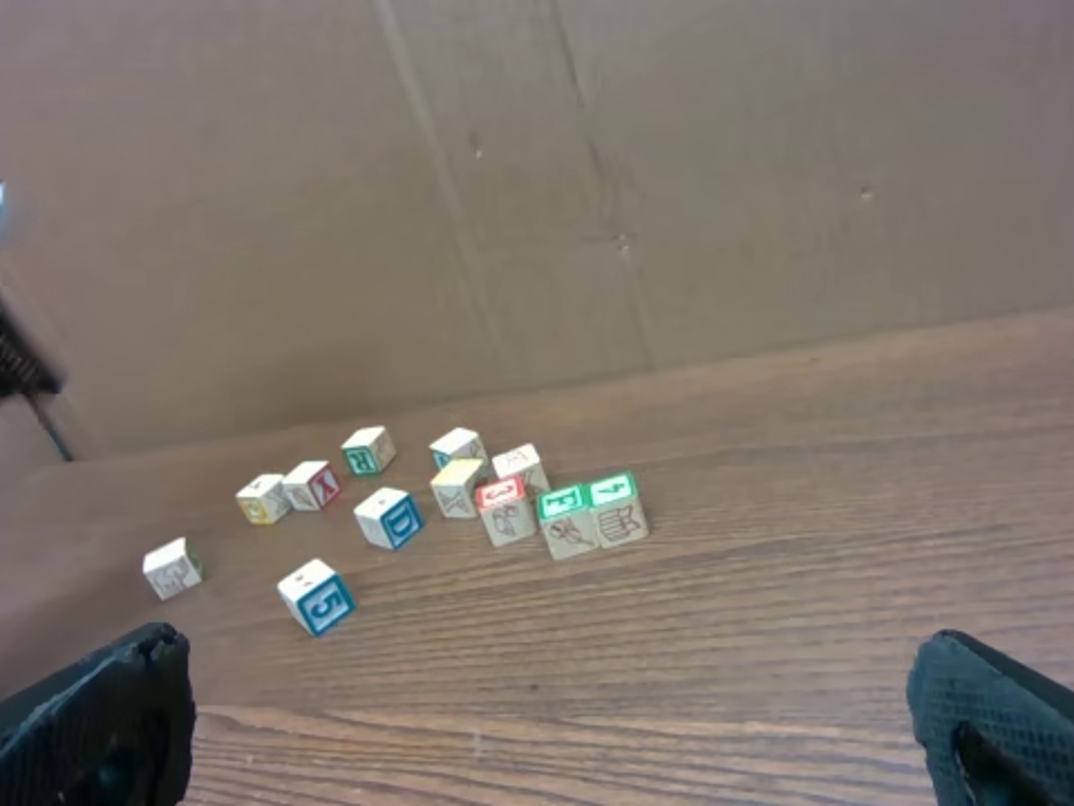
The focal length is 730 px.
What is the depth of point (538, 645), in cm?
38.0
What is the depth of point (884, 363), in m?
0.53
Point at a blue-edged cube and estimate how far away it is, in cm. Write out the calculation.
Pixel: (314, 589)
Opposite edges: (298, 571), (337, 623)
Size in the image = sqrt((337 - 298)**2 + (623 - 571)**2) = 65 px
Physical size ~ 4.0 cm
Distance from the camera = focal length * physical size / size in the image = 730 * 4.0 / 65 = 44.9 cm
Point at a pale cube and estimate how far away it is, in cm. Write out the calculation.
Pixel: (388, 516)
Opposite edges: (365, 536), (413, 500)
Size in the image = sqrt((413 - 365)**2 + (536 - 500)**2) = 60 px
Physical size ~ 4.2 cm
Distance from the camera = focal length * physical size / size in the image = 730 * 4.2 / 60 = 51.1 cm
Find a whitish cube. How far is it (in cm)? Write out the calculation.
Pixel: (567, 525)
Opposite edges: (561, 490), (573, 556)
Size in the image = sqrt((573 - 561)**2 + (556 - 490)**2) = 67 px
Physical size ~ 4.0 cm
Distance from the camera = focal length * physical size / size in the image = 730 * 4.0 / 67 = 43.6 cm
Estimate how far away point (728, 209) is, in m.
0.57
